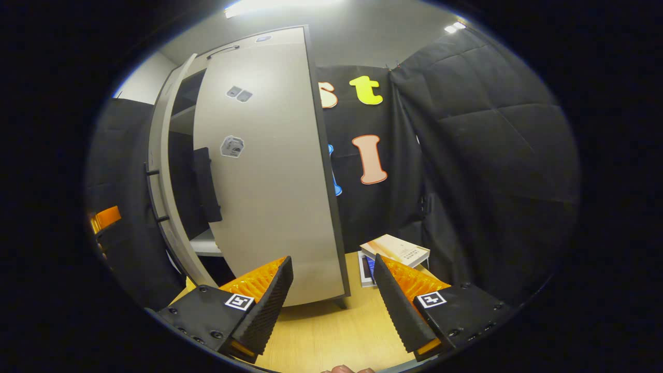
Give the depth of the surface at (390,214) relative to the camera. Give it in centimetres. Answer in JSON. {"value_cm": 89.7}
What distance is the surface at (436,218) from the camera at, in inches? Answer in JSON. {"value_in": 30.2}
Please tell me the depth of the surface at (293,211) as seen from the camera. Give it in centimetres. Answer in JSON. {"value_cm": 29.2}
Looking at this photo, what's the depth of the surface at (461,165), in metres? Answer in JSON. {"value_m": 0.566}
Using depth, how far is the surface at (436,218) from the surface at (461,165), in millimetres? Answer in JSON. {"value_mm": 366}
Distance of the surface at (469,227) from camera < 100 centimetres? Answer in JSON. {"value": true}
